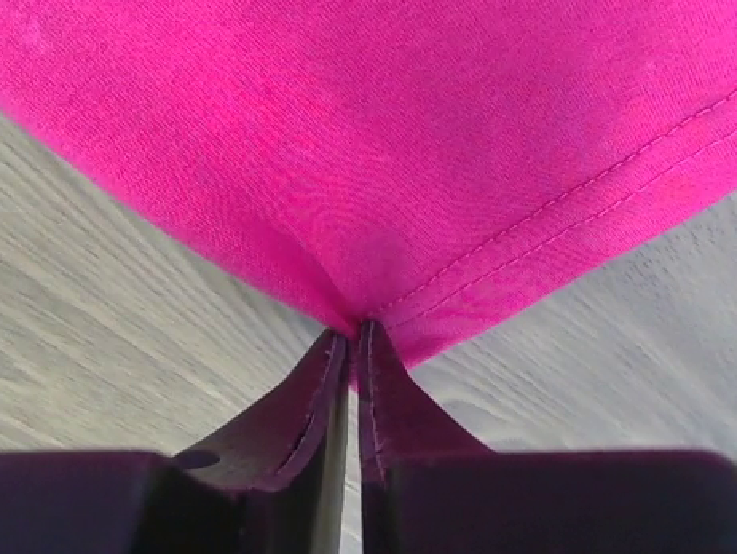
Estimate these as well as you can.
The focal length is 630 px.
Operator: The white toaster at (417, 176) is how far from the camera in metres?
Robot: not in view
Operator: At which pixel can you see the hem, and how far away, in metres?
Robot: (565, 222), 0.132m
